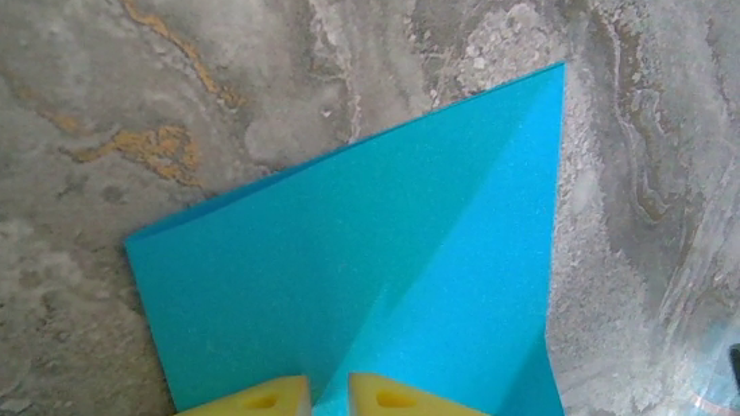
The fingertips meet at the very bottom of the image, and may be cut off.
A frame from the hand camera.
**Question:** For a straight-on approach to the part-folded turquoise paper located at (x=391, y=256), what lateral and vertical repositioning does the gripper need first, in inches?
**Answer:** 0.5 inches to the right, 0.9 inches up

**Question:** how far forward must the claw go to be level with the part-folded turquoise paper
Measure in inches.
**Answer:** approx. 0.5 inches

